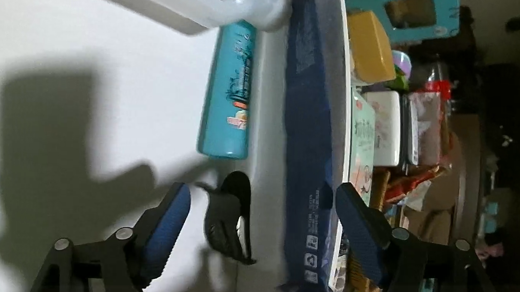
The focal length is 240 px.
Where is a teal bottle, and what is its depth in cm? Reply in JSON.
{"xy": [231, 92], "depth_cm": 18.5}
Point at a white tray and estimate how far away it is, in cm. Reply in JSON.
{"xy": [71, 30], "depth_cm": 10.8}
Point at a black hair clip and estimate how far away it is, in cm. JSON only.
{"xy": [231, 218], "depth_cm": 18.2}
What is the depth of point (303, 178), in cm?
14.8
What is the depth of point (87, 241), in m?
0.110
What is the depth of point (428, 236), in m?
1.248
